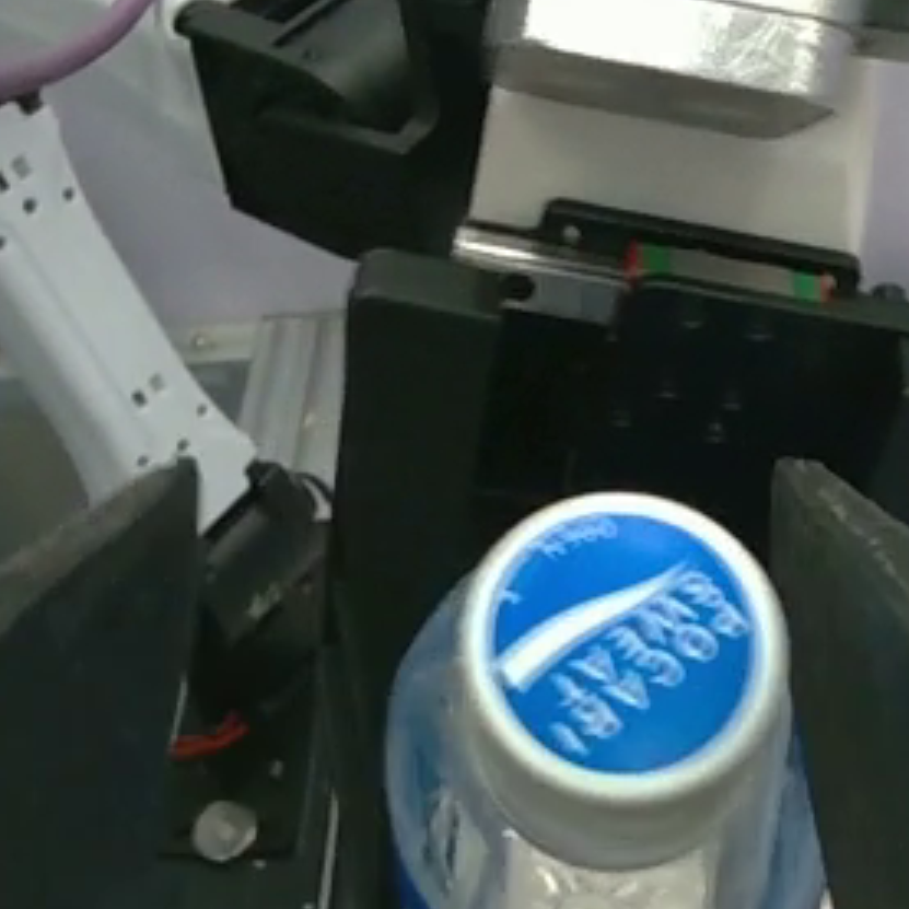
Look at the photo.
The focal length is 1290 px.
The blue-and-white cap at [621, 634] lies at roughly 12cm from the camera.
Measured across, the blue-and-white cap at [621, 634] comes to 3cm.
